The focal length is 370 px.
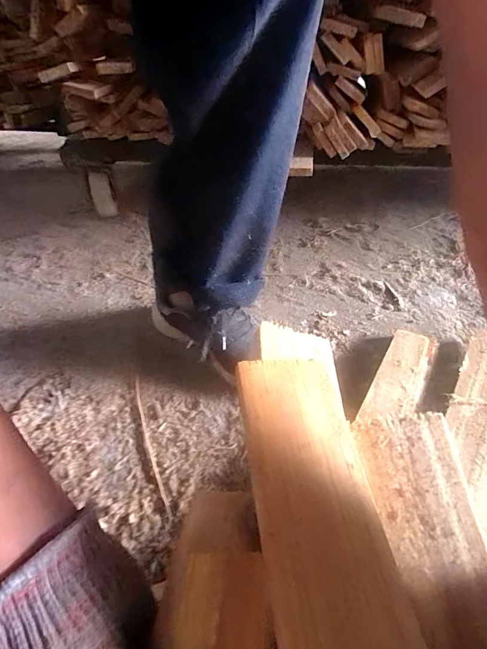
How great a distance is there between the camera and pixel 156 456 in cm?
45.7

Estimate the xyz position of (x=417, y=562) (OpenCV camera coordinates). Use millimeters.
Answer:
(96, 131, 205)

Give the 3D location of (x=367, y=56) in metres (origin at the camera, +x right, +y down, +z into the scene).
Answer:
(0.222, -0.479, 0.630)

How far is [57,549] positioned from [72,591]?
1.9 cm

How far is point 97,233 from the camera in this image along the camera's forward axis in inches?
37.08

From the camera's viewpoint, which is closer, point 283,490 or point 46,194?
point 283,490

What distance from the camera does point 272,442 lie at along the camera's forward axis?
213 millimetres

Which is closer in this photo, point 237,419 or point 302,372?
point 302,372

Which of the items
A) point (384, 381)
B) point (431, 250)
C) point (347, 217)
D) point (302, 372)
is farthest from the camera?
point (347, 217)

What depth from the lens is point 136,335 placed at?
24.74 inches

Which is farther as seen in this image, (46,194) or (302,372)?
(46,194)

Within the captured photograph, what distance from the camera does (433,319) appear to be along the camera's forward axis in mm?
593

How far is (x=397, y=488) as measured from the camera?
8.76 inches

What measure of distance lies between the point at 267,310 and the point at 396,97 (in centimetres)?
49.4

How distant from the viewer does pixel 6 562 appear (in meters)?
0.175

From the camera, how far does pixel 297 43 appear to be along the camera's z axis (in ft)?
0.948

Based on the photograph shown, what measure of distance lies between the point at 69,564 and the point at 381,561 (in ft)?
0.490

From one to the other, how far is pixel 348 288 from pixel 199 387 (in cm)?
32.8

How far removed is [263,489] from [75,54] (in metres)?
0.893

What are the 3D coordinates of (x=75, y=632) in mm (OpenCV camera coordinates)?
(-70, 129, 165)

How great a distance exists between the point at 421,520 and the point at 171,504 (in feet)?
0.916

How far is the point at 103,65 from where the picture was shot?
66.9 centimetres

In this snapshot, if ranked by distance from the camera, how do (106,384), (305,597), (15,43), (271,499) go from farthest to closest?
(15,43), (106,384), (271,499), (305,597)
